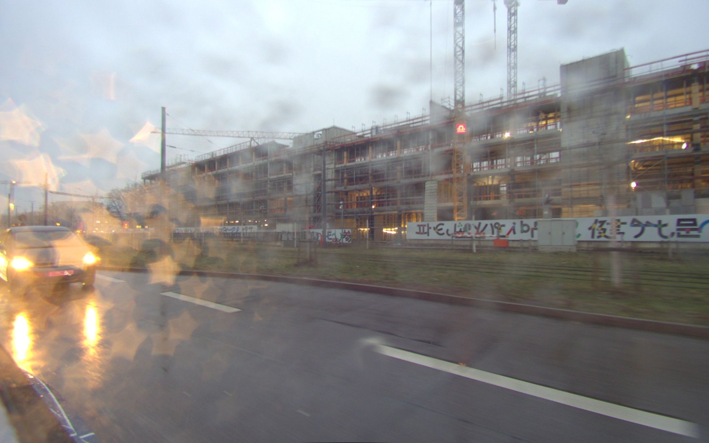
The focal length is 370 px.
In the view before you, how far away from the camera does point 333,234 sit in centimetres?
5752

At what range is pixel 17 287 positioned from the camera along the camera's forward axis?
8.90 metres

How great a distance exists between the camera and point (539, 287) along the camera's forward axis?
30.6ft

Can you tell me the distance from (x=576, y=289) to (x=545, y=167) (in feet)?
123

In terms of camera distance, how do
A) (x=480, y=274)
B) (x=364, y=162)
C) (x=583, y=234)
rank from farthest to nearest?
(x=364, y=162), (x=583, y=234), (x=480, y=274)

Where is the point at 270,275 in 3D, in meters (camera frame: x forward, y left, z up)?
(10.82, 2.31, -1.59)

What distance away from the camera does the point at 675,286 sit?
32.3ft

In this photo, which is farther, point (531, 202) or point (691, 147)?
point (531, 202)

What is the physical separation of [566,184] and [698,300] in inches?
1463

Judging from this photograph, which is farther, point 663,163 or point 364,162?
point 364,162

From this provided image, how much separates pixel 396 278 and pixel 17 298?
376 inches

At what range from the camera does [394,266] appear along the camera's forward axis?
16132mm

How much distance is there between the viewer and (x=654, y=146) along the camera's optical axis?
3523 cm

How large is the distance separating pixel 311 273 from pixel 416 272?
13.2ft

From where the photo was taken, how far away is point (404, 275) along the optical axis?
12.4 meters

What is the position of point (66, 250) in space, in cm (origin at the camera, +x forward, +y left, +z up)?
(944, 724, -76)

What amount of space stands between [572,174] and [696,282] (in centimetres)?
3280

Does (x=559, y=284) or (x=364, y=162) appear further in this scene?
(x=364, y=162)

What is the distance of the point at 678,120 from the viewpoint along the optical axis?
35.5m

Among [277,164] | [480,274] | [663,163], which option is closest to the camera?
[480,274]

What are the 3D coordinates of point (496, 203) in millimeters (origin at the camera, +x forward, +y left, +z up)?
(44905, -18016, 2014)

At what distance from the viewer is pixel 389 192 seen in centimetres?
6146

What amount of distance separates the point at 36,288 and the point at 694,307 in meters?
13.8
